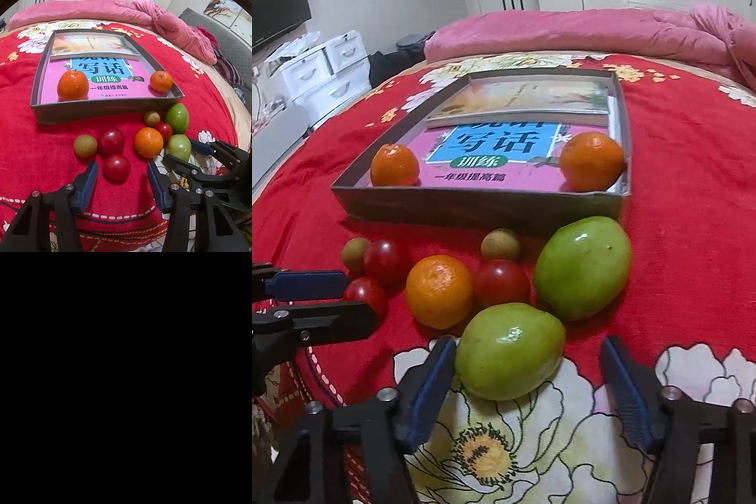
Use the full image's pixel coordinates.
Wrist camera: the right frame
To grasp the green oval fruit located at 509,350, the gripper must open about 1.7 inches.
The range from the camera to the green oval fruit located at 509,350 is 4.0 inches.
